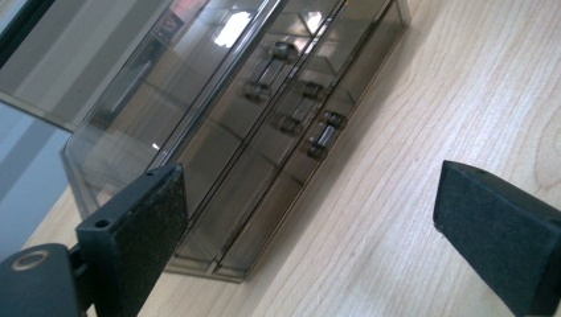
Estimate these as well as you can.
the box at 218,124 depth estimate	14.5 centimetres
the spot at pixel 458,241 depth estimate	8.5 centimetres
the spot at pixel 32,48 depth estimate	106.1 centimetres
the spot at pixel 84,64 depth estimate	117.1 centimetres
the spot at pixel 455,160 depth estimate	16.6 centimetres
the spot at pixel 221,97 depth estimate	13.9 centimetres
